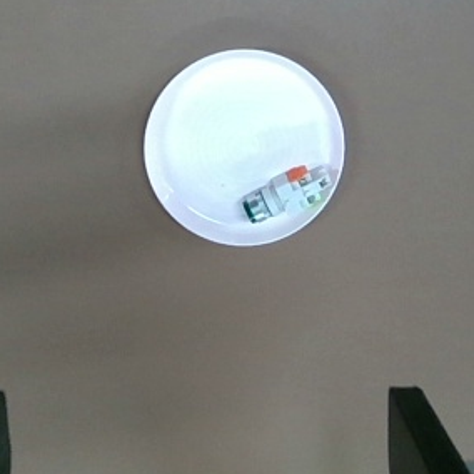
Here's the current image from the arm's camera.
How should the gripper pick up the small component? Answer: Gently, across its narrow sides.
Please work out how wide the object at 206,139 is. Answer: 18.5 centimeters
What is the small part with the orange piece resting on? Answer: It is resting on a round white plate.
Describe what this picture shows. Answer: A round pale plate holding a small grey, white and orange component sits on a plain brownish-grey surface, with dark gripper tips at the lower edges.
